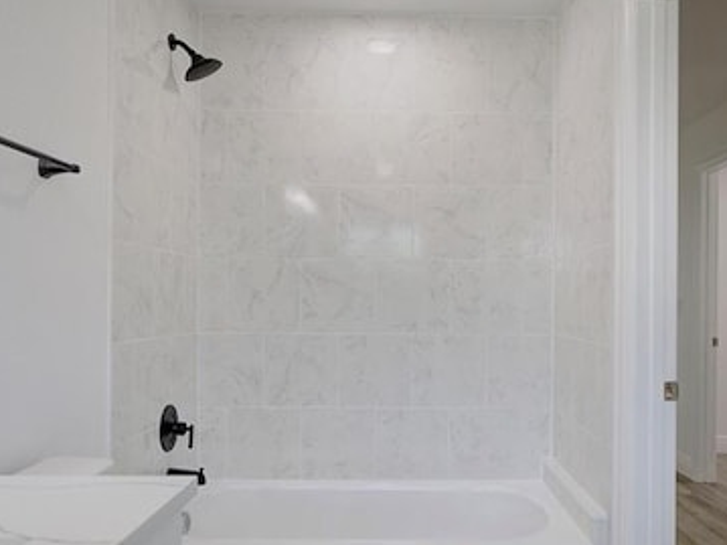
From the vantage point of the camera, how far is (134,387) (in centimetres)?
226

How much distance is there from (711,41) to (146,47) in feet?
8.52

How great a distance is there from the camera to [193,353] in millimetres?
2869

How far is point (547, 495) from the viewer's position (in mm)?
2592

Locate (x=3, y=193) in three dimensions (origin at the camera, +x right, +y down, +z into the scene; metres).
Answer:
(-0.81, -0.18, 1.57)

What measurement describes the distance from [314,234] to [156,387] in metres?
0.90

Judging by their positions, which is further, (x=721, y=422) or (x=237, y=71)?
(x=721, y=422)

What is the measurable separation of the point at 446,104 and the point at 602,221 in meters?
1.03

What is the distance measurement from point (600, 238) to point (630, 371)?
49cm

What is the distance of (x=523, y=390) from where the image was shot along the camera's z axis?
2812mm

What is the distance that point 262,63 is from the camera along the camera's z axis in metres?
2.94

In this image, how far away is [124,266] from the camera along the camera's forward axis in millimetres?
2195

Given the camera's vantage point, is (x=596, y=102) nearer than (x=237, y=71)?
Yes

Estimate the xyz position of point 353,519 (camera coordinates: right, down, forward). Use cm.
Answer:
(-4, 103, 274)

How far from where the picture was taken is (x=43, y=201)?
5.74 feet

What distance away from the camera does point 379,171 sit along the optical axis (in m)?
2.87

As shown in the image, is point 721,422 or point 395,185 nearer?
point 395,185

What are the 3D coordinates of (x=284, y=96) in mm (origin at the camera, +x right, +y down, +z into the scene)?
(-330, -753, 2920)

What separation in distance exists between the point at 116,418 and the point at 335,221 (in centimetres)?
121

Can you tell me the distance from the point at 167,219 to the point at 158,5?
78cm

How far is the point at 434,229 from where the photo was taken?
285cm

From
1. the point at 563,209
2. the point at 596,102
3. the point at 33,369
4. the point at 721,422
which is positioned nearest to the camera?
the point at 33,369

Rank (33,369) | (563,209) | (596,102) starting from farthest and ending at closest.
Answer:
(563,209), (596,102), (33,369)
